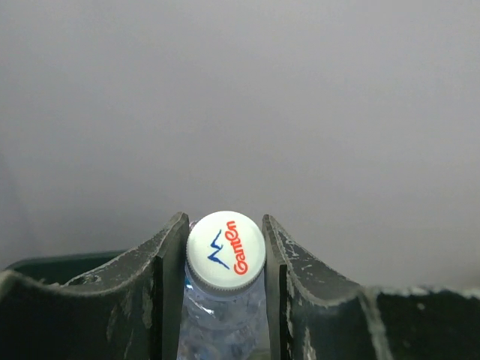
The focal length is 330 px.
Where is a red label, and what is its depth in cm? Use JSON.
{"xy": [241, 266], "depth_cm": 12.4}
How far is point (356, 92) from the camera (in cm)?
46.3
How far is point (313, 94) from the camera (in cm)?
46.3
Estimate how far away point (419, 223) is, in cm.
55.4
